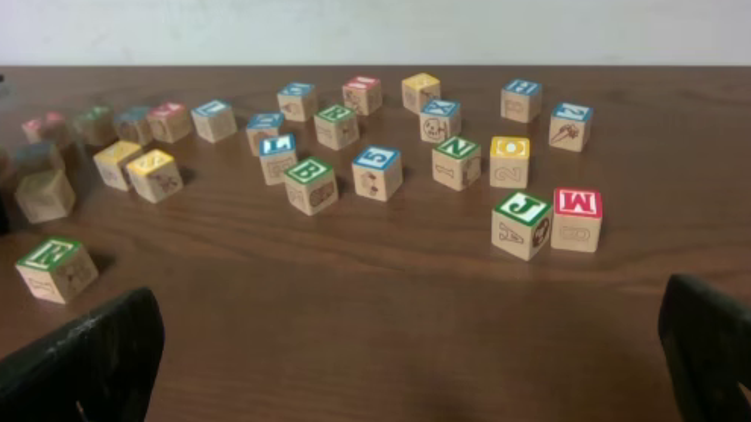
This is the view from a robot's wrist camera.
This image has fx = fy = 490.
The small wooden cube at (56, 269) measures 4 cm across.
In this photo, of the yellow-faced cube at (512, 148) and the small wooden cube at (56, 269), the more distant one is the yellow-faced cube.
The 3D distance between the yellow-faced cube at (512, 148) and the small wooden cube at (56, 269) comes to 33 cm.
